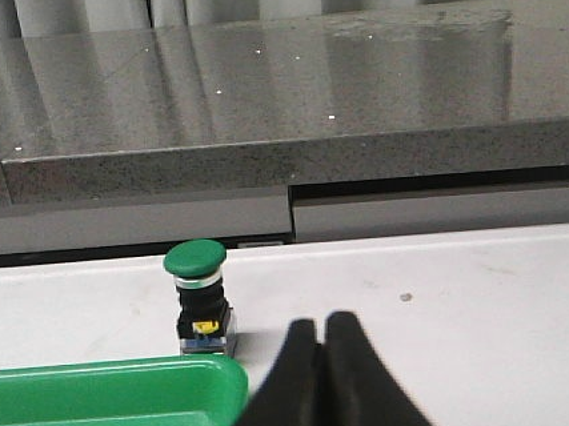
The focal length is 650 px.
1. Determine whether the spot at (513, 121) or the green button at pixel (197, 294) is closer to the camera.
the green button at pixel (197, 294)
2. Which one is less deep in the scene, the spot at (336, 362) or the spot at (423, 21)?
the spot at (336, 362)
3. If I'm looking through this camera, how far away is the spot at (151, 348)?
about 45.7 centimeters
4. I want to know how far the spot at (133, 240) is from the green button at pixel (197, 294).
about 19.3 centimeters
